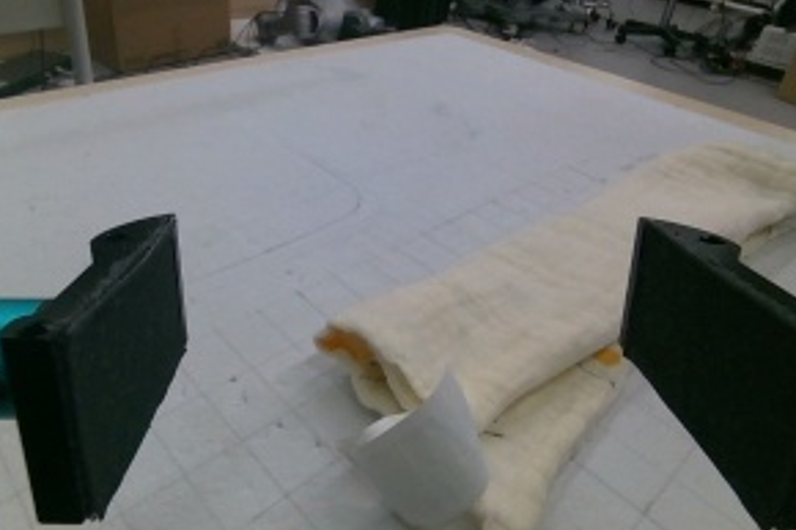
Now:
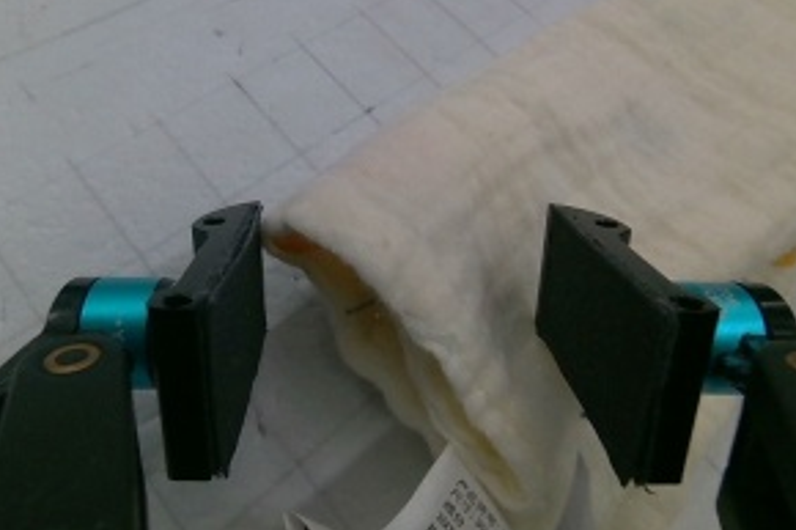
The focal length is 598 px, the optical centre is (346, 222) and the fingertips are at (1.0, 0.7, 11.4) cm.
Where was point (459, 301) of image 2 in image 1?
[411, 347]
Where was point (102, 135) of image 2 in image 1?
[231, 317]
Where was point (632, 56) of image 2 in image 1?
[509, 266]
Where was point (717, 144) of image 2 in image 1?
[555, 299]
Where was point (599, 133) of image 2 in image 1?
[489, 296]
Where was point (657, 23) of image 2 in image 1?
[523, 251]
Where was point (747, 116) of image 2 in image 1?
[572, 287]
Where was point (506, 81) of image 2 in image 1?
[438, 277]
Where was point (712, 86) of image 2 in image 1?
[552, 276]
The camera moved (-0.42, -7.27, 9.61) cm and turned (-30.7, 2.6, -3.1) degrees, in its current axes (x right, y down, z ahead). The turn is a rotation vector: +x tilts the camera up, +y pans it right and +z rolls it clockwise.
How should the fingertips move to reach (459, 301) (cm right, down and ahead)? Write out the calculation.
Match in image 1: (411, 347)
Lens distortion: small
With the camera's turn undone = (411, 347) rotated by (30.7, -2.6, 3.1) degrees = (387, 20)
Disparity in y = 20 - 301 = -281 px
Pixels from centre = 20 - 222 = -202 px
Depth = (focal length * move down - pixels from centre * move ahead) / disparity = (598 * (-7.27) - (-202) * 9.61) / (-281) = (-4347.46 - (-1941.22)) / (-281) = -2406.24 / (-281) = 8.6 cm
Right of the camera = (x - centre x) * depth / focal length = (459 - 346) * 8.6 / 598 = 1.6 cm
Down from the camera = (y - centre y) * depth / focal length = (301 - 222) * 8.6 / 598 = 1.1 cm
Offset = (right, down, depth) - fingertips = (1.6, 1.1, 8.6) - (1.0, 0.7, 11.4) = (0.6, 0.4, -2.8) cm
Between the fingers? maybe
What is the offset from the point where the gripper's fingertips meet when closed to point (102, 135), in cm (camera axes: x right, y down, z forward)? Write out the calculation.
Match in image 1: (231, 317)
Lens distortion: small
With the camera's turn undone = (231, 317) rotated by (30.7, -2.6, 3.1) degrees = (197, -24)
Disparity in y = -24 - 135 = -159 px
Pixels from centre = -24 - 222 = -246 px
Depth = (focal length * move down - pixels from centre * move ahead) / disparity = (598 * (-7.27) - (-246) * 9.61) / (-159) = (-4347.46 - (-2364.06)) / (-159) = -1983.4 / (-159) = 12.5 cm
Right of the camera = (x - centre x) * depth / focal length = (102 - 346) * 12.5 / 598 = -5.1 cm
Down from the camera = (y - centre y) * depth / focal length = (135 - 222) * 12.5 / 598 = -1.8 cm
Offset = (right, down, depth) - fingertips = (-5.1, -1.8, 12.5) - (1.0, 0.7, 11.4) = (-6.1, -2.5, 1.1) cm
Between the fingers? no
